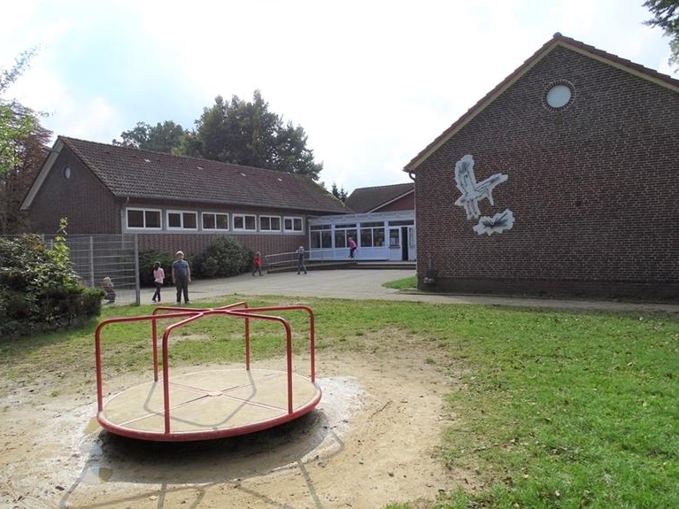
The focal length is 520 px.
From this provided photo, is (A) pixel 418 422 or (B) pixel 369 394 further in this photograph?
(B) pixel 369 394

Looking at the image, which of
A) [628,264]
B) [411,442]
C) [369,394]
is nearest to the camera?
[411,442]

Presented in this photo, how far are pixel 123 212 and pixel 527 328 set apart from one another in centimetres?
2002

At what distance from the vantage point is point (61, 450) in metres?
4.89

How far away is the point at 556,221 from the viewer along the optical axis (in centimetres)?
1538

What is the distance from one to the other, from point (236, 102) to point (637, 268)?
48.1 m

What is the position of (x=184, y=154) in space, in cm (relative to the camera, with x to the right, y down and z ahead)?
(-1671, -1080, 5622)

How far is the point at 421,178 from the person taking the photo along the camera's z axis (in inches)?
705

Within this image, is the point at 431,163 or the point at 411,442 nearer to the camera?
the point at 411,442

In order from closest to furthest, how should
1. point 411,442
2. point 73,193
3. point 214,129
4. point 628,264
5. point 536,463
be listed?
point 536,463 → point 411,442 → point 628,264 → point 73,193 → point 214,129

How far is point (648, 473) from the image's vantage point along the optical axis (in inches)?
145

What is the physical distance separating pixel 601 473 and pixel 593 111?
13505mm

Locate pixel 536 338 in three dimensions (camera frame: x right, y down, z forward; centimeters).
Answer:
(329, 141, 869)

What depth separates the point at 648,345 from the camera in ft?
25.8

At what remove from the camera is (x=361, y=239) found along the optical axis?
1329 inches

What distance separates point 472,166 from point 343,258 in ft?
58.6

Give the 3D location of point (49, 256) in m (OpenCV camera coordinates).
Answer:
(-6.34, 0.04, 11.42)

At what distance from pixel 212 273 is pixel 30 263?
1511 centimetres

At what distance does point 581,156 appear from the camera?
14961mm

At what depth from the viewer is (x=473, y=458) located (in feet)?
13.8

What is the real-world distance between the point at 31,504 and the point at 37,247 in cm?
878

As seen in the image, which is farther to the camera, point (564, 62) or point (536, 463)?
point (564, 62)

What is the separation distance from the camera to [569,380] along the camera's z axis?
6.10 m
